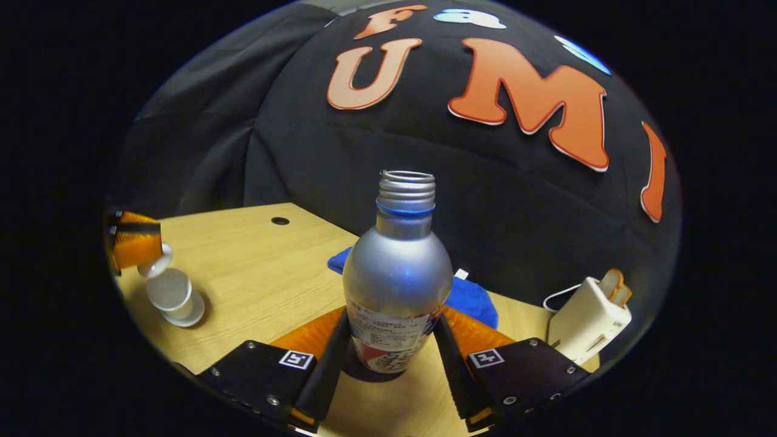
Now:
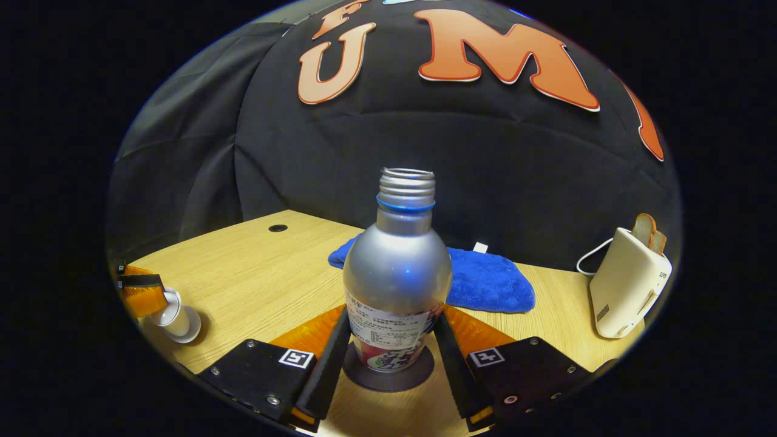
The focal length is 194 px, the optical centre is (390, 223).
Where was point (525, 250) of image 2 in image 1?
[501, 283]
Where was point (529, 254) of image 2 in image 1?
[503, 286]
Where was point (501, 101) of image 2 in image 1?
[514, 148]
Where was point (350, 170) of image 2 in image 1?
[360, 182]
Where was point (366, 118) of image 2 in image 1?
[387, 138]
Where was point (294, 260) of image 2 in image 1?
[295, 257]
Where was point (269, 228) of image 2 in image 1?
[272, 219]
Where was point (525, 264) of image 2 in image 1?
[497, 295]
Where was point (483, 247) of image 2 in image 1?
[464, 274]
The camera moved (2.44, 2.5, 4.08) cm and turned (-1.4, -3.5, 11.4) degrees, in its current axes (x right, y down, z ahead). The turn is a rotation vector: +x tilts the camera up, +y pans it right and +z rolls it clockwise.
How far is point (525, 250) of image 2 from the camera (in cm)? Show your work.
Match in image 1: (501, 283)
Lens distortion: too large to triangulate
Depth ≈ 31.9 cm
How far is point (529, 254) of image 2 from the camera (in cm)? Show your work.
Match in image 1: (503, 286)
Lens distortion: too large to triangulate
Depth ≈ 31.8 cm
